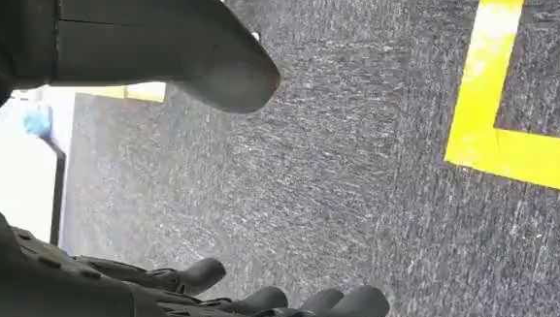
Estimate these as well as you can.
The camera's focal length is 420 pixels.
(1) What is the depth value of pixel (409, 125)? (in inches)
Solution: 27.4 inches
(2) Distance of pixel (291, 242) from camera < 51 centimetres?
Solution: no
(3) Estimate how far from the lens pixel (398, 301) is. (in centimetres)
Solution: 73.1 centimetres
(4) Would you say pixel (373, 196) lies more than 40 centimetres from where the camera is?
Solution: yes
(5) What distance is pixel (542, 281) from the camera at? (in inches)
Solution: 22.1 inches
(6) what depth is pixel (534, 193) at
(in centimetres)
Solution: 56.4 centimetres
